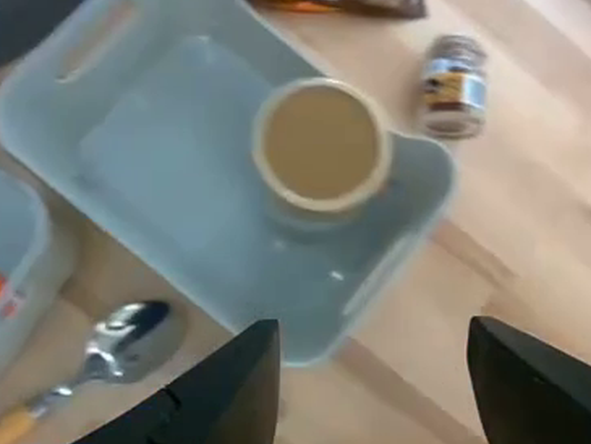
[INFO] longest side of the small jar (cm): 6.3
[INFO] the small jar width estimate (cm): 4.0
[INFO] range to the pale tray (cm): 32.0
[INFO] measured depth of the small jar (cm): 31.6
